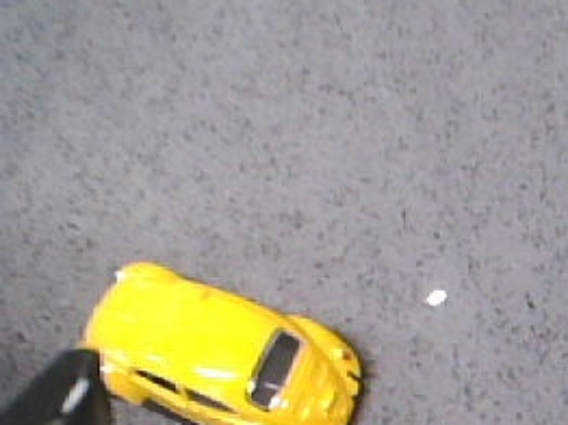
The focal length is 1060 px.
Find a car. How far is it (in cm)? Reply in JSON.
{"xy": [252, 374], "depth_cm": 34.5}
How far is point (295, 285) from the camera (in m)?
0.40
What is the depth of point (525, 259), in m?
0.38
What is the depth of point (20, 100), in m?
0.49
